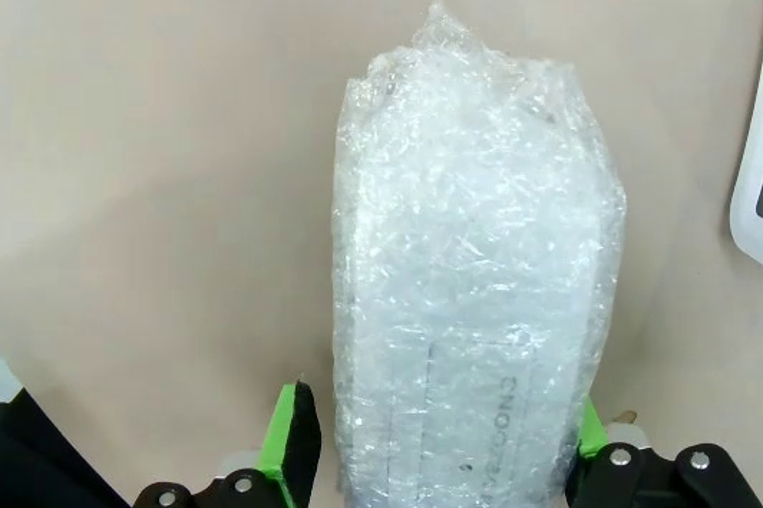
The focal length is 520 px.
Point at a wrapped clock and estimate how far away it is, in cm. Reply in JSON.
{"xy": [474, 273], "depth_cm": 9.3}
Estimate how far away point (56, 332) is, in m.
0.203
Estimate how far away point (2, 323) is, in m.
0.207
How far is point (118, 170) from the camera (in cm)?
17.6
